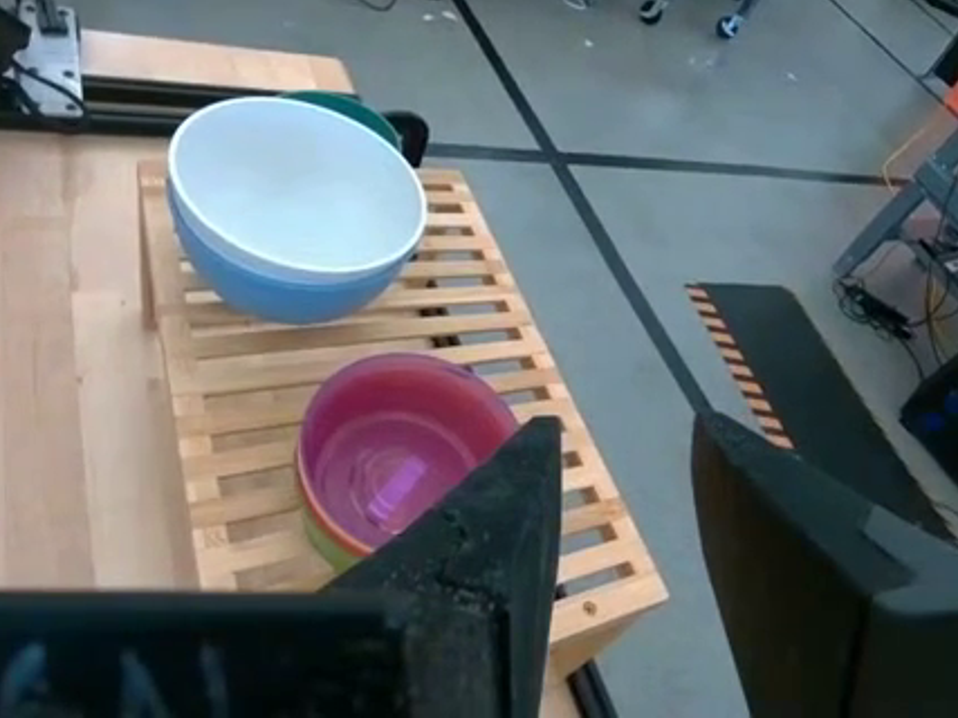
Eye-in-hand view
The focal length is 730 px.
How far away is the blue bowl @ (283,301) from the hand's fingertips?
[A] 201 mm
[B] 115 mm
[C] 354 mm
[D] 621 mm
[C]
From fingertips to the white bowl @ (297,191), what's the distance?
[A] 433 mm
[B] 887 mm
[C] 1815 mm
[A]
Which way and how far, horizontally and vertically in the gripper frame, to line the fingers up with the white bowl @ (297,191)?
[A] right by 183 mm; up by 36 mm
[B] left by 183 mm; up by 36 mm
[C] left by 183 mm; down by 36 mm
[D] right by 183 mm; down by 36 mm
[C]
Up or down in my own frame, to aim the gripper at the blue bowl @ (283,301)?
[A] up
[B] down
[B]
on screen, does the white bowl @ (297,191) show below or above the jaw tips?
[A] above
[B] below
[A]
